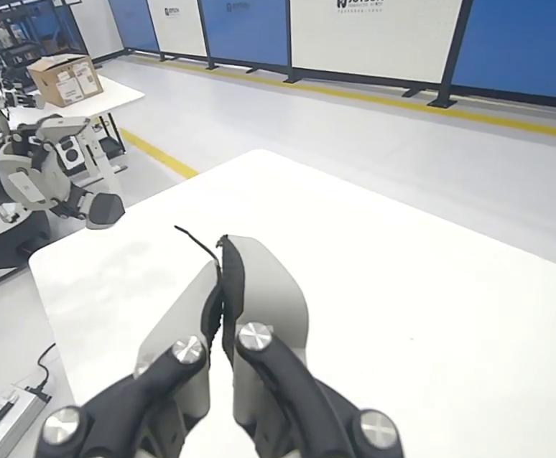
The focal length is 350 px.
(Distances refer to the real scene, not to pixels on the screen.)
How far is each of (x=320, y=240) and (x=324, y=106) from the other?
7.575 feet

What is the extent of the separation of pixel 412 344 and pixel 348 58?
9.290 feet

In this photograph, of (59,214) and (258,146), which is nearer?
(59,214)

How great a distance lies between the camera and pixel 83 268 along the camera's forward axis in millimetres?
521

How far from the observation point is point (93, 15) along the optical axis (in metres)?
4.839

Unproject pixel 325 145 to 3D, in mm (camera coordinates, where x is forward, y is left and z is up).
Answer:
(2199, -288, 511)

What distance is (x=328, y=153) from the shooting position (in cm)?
210.6

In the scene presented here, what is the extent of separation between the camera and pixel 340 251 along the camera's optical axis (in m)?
0.522

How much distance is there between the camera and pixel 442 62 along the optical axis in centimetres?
238.9

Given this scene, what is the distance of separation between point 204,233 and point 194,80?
11.648 feet

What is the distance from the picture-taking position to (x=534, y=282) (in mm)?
451

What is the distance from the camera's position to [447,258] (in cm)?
49.6

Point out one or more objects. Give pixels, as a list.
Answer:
- thin black zip tie (195, 239)

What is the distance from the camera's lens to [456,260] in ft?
1.609

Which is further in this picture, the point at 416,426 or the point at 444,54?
the point at 444,54

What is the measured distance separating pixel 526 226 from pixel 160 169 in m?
1.972

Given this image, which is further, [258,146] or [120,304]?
[258,146]

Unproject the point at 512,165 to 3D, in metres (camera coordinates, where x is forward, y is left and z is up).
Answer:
(1.820, -1.116, 0.287)
